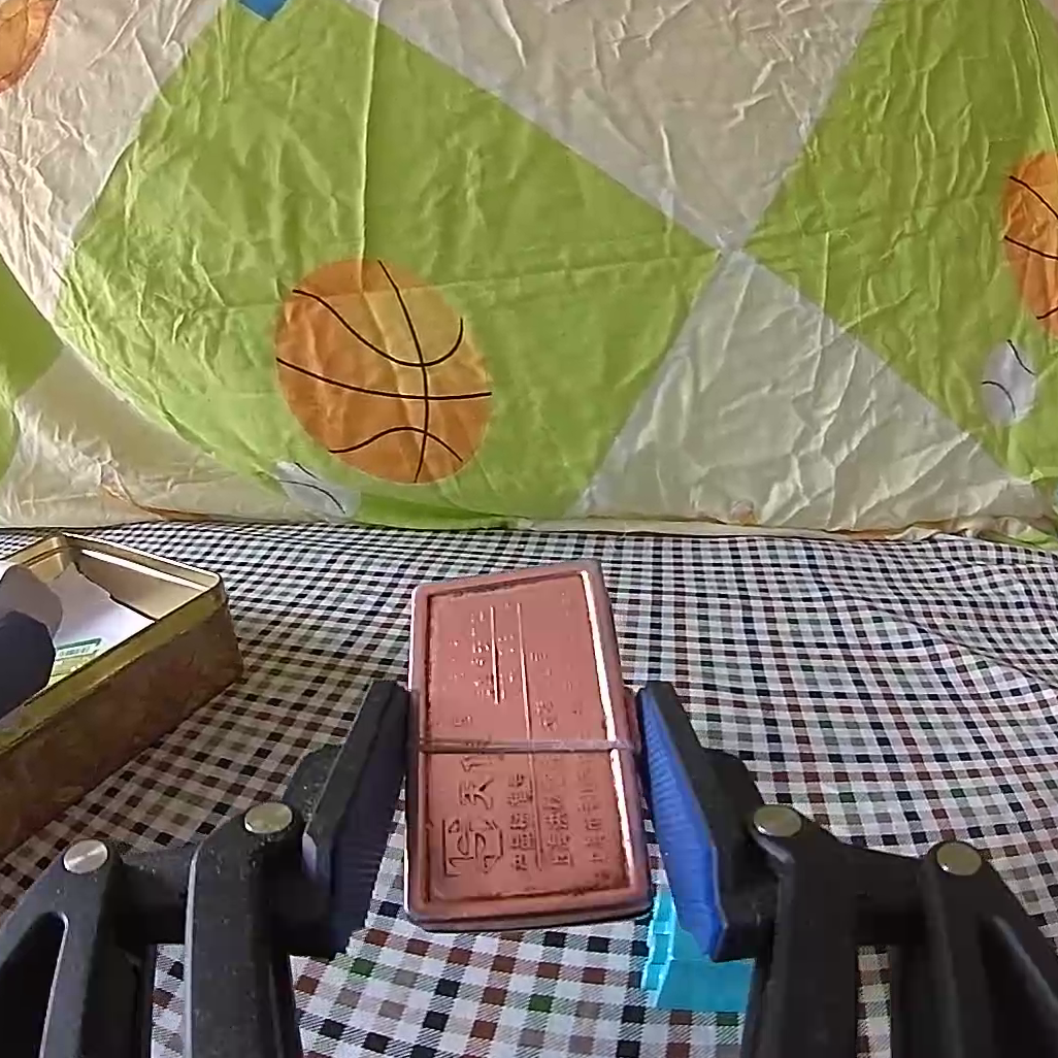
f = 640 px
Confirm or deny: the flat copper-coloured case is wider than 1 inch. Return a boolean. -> true
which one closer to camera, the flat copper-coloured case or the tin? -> the flat copper-coloured case
